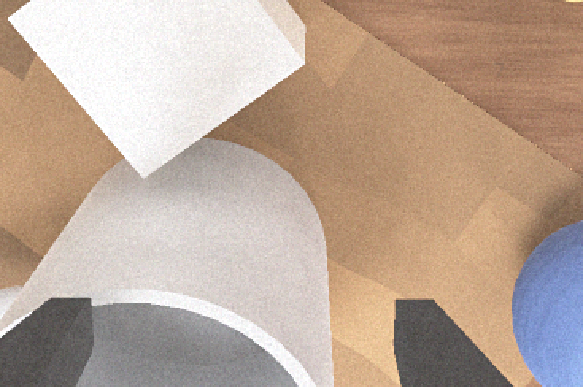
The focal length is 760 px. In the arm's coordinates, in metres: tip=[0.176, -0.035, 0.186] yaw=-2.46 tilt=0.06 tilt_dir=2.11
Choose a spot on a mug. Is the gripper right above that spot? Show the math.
Mug: at (169, 360)
Going straight down, the gripper lands at: (268, 152)
Offset right in the image ≈ -0.032 m
Offset up in the image ≈ -0.072 m
Image right, in the arm's axes = (cos(yaw), sin(yaw)) = (cos(-2.46), sin(-2.46)) = (-0.777, -0.630)
Image up, in the arm's axes = (-sin(yaw), cos(yaw)) = (0.630, -0.777)
Move = offset right * image right + offset up * image up = -0.032 * (-0.777, -0.630) + (-0.072) * (0.630, -0.777) = (-0.020, 0.076) m
New position = tip + move = (0.176, -0.035) + (-0.020, 0.076) = (0.156, 0.041) m
Distance to move = sqrt((-0.020)^2 + 0.076^2) = 0.079 m
Lined up (within 0.02 m)? 0.079 >= 0.02, so no
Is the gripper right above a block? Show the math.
Block: at (166, 29)
Going straight down, the gripper lands at: (268, 152)
Offset right in the image ≈ -0.020 m
Offset up in the image ≈ 0.046 m
Image right, in the arm's axes = (cos(yaw), sin(yaw)) = (cos(-2.46), sin(-2.46)) = (-0.777, -0.630)
Image up, in the arm's axes = (-sin(yaw), cos(yaw)) = (0.630, -0.777)
Move = offset right * image right + offset up * image up = -0.020 * (-0.777, -0.630) + 0.046 * (0.630, -0.777) = (0.045, -0.023) m
New position = tip + move = (0.176, -0.035) + (0.045, -0.023) = (0.221, -0.058) m
Distance to move = sqrt(0.045^2 + (-0.023)^2) = 0.051 m
Lined up (within 0.02 m)? 0.051 >= 0.02, so no
